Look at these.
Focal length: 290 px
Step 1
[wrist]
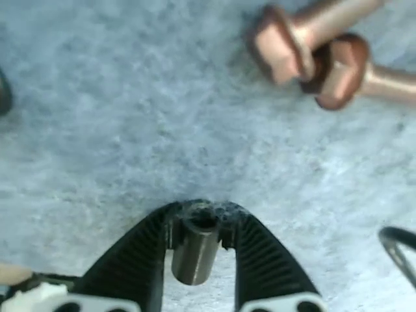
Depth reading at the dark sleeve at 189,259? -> 112 millimeters
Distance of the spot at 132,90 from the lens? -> 79 millimeters
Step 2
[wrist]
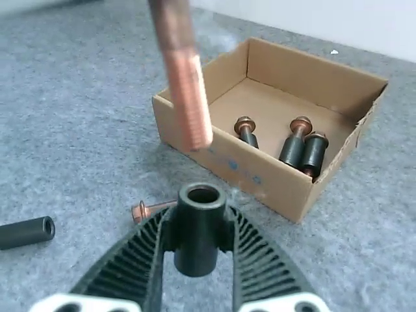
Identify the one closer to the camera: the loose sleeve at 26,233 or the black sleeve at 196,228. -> the black sleeve
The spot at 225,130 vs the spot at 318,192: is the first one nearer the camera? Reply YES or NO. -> NO
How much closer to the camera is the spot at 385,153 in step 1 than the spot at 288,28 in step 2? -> 343 millimeters
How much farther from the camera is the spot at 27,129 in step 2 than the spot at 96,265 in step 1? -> 218 millimeters
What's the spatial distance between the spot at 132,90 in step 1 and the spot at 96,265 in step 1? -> 52 millimeters
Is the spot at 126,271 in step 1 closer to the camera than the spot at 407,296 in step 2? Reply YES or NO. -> YES
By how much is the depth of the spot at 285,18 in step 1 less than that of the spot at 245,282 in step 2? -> 22 millimeters
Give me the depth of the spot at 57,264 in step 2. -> 202 millimeters
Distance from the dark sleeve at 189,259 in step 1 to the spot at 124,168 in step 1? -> 44 millimeters
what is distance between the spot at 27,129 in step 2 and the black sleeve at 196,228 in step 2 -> 277 millimeters
